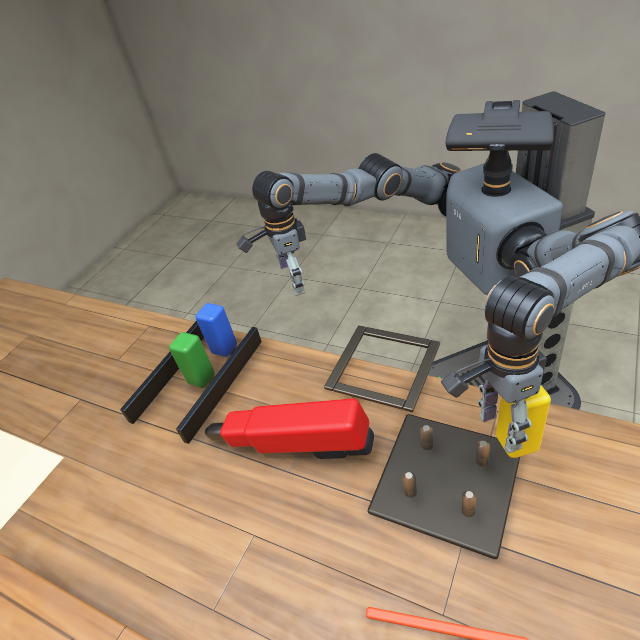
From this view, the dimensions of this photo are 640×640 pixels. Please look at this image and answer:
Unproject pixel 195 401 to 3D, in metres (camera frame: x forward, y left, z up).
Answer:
(1.148, 0.279, -0.183)

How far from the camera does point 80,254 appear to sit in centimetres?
319.2

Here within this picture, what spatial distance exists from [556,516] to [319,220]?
260.7 cm

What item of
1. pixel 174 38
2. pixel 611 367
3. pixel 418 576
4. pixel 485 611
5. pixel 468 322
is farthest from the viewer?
pixel 174 38

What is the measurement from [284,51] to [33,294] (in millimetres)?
1931

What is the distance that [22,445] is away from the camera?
1.13 metres

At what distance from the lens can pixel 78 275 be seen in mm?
3206

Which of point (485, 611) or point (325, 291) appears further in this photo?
point (325, 291)

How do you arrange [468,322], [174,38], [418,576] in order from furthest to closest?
1. [174,38]
2. [468,322]
3. [418,576]

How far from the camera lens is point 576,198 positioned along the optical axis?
123.5cm

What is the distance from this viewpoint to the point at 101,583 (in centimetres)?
87.9

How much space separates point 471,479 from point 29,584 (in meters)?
0.78

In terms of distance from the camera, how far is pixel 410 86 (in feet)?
8.51

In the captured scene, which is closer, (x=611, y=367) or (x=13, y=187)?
(x=611, y=367)

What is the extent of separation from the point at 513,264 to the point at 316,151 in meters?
2.18

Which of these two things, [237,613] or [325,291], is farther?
[325,291]

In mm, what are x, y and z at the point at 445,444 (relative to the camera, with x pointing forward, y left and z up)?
(952, -233, -231)

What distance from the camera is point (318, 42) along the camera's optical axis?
2645mm

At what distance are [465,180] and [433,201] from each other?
0.11 metres

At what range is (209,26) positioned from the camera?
2.85 meters

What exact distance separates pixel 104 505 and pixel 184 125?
296.2cm

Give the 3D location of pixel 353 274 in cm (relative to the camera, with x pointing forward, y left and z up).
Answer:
(277.4, -18.1, 24.6)

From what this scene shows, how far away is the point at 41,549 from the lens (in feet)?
3.10
